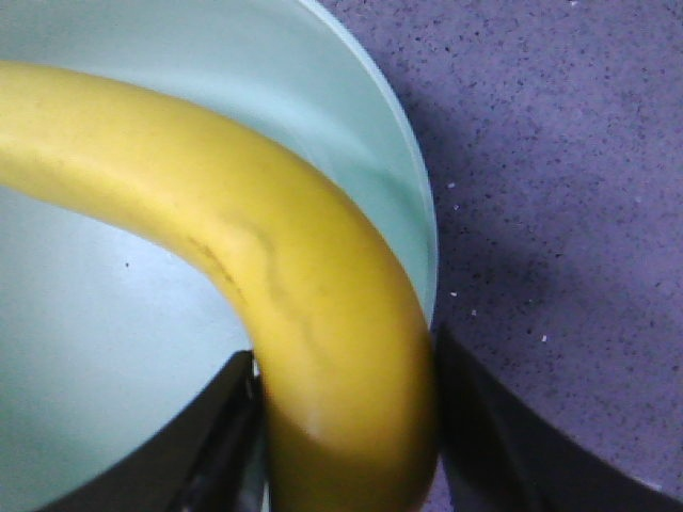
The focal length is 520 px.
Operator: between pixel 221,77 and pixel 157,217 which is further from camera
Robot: pixel 221,77
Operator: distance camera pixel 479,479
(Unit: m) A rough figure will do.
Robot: 0.07 m
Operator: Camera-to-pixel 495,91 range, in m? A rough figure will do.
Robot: 0.27 m
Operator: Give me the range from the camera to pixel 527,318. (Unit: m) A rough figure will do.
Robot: 0.27 m
